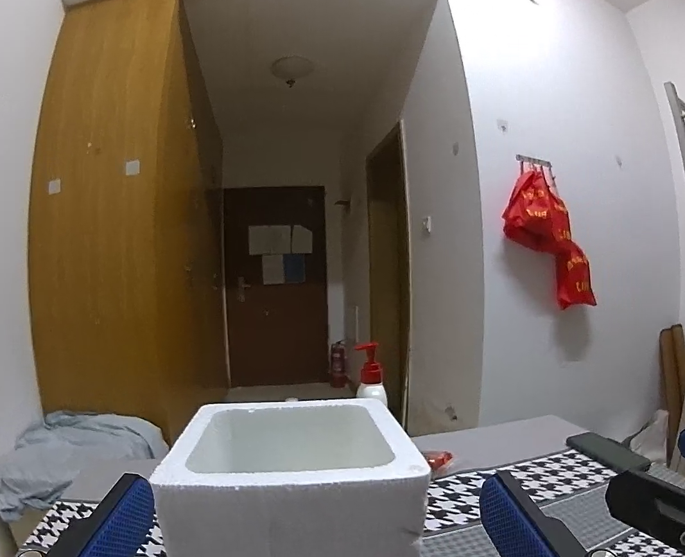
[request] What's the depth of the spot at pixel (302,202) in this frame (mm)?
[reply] 4042 mm
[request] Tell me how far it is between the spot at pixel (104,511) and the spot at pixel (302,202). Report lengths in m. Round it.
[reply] 4.07 m
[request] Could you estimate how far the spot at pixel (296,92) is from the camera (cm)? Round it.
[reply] 296 cm
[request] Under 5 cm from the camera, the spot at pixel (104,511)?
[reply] no
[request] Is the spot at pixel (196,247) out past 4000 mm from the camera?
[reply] no
